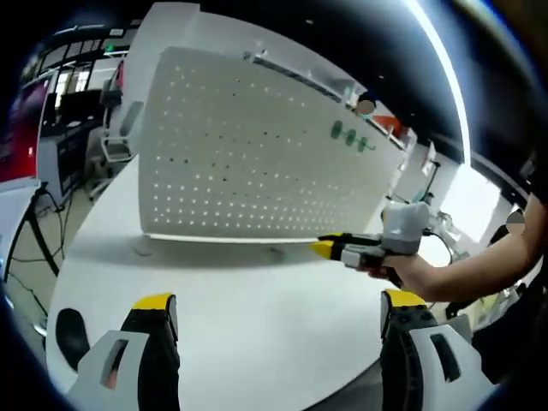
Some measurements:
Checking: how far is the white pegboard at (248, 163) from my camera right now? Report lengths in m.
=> About 0.330 m.
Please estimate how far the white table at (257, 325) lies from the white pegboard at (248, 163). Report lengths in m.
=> About 0.288 m.
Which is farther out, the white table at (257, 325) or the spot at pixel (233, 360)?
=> The white table at (257, 325).
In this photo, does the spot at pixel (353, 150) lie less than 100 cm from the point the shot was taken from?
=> Yes.
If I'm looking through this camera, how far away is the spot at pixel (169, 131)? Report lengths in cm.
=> About 24.0 cm.
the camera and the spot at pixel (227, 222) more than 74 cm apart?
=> No.
